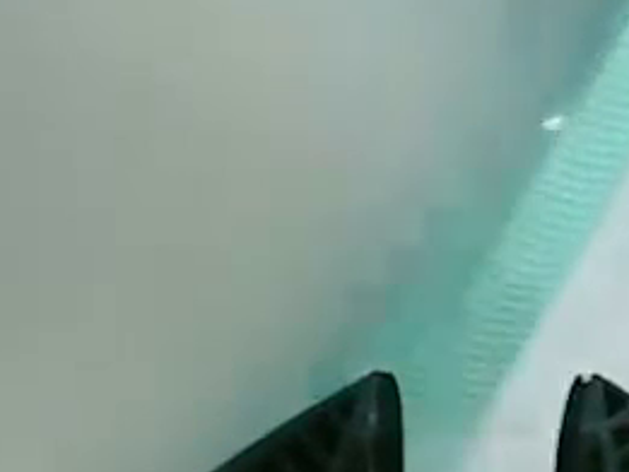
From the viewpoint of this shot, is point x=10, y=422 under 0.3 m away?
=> yes
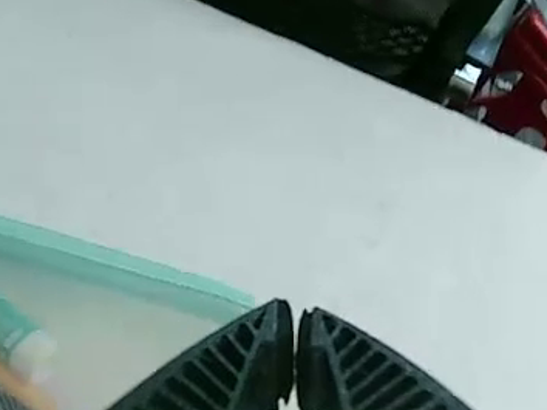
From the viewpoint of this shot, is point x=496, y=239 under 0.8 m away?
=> yes
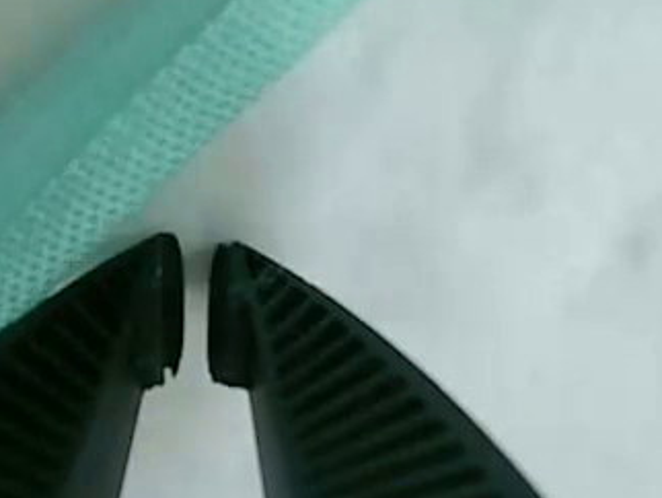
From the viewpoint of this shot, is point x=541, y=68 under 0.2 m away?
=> yes
